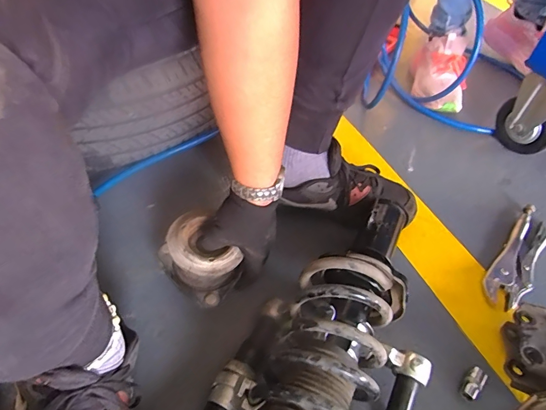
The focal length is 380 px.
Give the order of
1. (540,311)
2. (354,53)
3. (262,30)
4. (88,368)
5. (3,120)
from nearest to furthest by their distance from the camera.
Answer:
(3,120) → (262,30) → (88,368) → (354,53) → (540,311)

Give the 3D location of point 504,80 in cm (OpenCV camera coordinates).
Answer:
(59.3, -31.9, 95.4)

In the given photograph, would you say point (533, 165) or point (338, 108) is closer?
point (338, 108)

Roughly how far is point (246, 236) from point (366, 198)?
223 millimetres

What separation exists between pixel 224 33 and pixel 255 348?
0.338 metres

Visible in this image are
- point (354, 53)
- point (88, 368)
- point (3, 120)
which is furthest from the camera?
point (354, 53)

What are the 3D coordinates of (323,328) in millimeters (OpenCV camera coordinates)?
(53, 128, 392)

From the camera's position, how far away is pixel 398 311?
1.513 feet

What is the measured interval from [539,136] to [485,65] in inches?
13.13

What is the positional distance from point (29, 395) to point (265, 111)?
13.90 inches

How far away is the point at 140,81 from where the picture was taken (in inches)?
21.60

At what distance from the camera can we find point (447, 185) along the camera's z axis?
0.728 meters

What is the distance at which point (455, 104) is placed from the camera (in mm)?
807

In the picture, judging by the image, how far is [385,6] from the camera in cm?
40.1

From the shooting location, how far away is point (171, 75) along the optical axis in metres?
0.579

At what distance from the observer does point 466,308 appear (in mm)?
548

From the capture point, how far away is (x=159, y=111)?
603 mm

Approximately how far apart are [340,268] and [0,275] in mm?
347

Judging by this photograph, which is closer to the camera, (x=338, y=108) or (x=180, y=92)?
(x=338, y=108)

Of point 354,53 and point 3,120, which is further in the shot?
point 354,53

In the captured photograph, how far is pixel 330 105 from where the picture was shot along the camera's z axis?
484 mm

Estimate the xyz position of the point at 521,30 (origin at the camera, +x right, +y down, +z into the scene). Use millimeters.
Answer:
(623, -437, 933)

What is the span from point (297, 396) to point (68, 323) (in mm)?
203
